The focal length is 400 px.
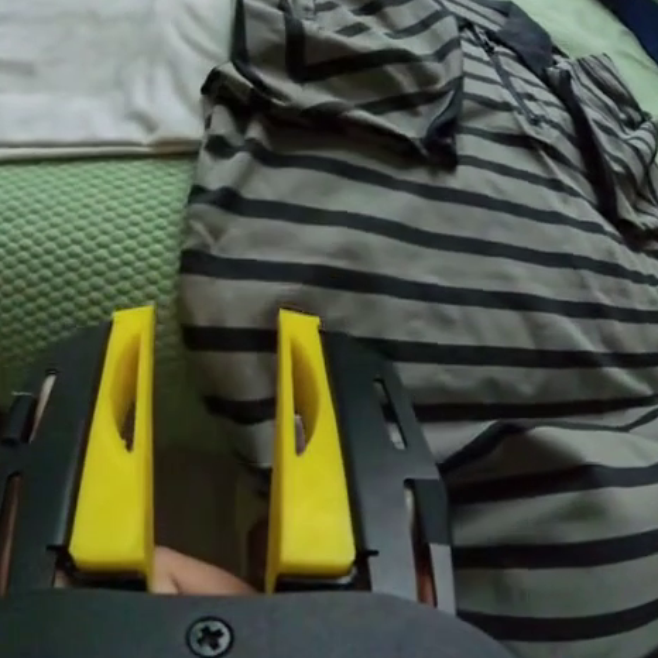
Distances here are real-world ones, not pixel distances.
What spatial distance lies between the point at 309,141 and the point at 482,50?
30.1 cm

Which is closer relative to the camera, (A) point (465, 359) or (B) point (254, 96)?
(B) point (254, 96)

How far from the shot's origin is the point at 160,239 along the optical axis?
0.193m

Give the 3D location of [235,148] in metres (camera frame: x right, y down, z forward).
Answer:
(-0.050, -0.105, 0.211)

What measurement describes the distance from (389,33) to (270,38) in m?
0.151

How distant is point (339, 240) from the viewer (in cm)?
23.5

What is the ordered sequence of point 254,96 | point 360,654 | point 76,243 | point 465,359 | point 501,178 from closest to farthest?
point 360,654 → point 76,243 → point 254,96 → point 465,359 → point 501,178

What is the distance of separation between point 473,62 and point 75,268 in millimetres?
416

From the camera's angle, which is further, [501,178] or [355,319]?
[501,178]

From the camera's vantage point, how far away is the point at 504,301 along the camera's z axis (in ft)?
0.886

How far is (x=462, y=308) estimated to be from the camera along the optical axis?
259 mm

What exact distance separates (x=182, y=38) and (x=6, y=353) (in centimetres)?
25.2

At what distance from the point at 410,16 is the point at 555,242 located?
0.247 metres

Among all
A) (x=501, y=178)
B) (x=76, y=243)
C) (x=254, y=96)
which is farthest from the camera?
(x=501, y=178)

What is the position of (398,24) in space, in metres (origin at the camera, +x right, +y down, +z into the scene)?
(0.084, -0.281, 0.314)

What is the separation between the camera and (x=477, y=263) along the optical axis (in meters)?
0.273

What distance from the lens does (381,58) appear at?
262 mm

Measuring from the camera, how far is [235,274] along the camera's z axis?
20.2 cm

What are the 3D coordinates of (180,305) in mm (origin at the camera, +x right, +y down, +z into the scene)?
(-75, -12, 191)

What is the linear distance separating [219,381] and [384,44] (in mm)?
279

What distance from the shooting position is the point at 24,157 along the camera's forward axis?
17.7 cm

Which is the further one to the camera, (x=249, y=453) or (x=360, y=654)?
(x=249, y=453)

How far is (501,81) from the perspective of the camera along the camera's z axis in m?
0.359
